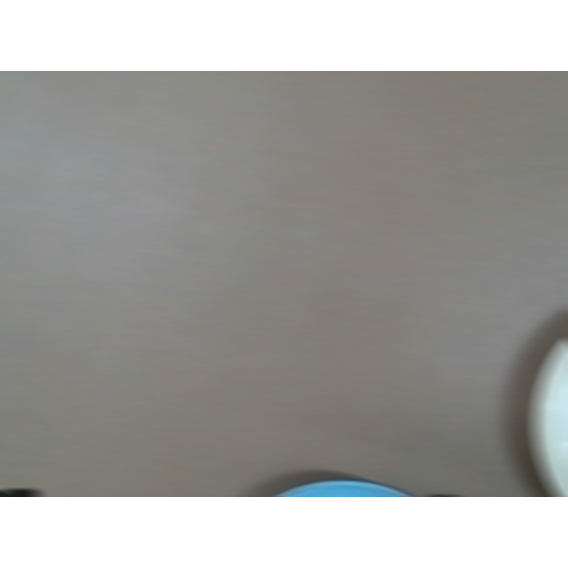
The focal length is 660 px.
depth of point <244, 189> 0.529 metres
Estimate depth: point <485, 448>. 0.531 metres
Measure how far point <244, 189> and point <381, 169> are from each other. 0.111 metres
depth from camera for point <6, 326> 0.519 metres
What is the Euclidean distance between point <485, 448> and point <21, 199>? 0.420 metres
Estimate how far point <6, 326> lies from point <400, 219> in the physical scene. 0.324 metres
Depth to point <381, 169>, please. 0.533 metres
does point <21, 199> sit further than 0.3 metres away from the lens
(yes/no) yes
